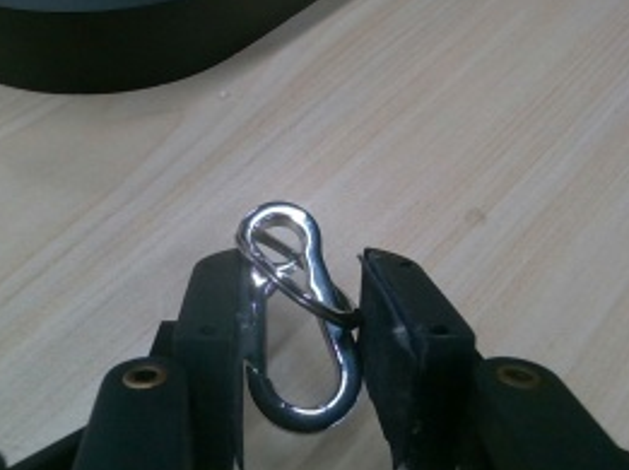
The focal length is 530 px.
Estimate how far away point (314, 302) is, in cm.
9.7
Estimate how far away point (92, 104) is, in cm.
16.1
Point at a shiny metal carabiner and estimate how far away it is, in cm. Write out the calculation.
Pixel: (321, 300)
Edges: (291, 206), (309, 432)
Apparent span = √((309 − 291)² + (432 − 206)²) = 227 px
Real span ≈ 4.4 cm
Distance = focal length × real span / apparent span = 530 × 4.4 / 227 = 10.3 cm
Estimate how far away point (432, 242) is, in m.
0.149
